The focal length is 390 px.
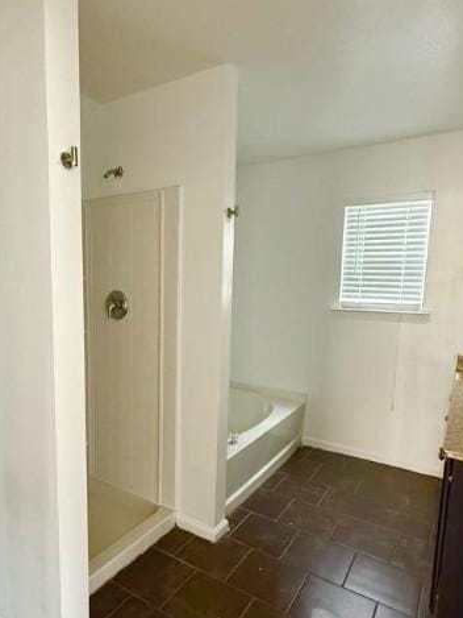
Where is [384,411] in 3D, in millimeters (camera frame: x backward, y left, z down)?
(-3137, -1147, 801)

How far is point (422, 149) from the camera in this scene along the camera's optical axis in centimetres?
297

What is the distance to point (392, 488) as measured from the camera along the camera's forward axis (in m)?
2.77

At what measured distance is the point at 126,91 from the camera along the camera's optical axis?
2.17 meters

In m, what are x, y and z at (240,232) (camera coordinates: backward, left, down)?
(-3.72, -0.05, -0.69)

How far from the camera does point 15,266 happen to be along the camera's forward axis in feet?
3.91

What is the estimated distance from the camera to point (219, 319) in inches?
79.3

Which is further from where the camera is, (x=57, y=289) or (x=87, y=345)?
(x=87, y=345)

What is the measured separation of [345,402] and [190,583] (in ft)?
6.39

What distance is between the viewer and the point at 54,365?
1126 mm

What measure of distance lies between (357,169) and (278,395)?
191 cm

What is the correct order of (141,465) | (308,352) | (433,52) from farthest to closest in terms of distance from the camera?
1. (308,352)
2. (141,465)
3. (433,52)

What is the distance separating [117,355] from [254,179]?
207 centimetres

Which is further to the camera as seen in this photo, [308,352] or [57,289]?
[308,352]

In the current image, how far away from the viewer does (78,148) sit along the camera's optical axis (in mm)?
1168

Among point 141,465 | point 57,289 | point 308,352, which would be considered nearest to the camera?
point 57,289

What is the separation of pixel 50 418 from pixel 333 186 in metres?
2.82

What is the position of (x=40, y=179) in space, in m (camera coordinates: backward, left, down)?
(-1.10, 0.56, -0.37)

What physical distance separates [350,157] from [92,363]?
96.3 inches

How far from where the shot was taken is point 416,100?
241 cm

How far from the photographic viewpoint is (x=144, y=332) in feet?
7.40

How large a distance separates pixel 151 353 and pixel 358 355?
1.75 metres

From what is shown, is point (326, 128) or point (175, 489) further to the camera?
point (326, 128)
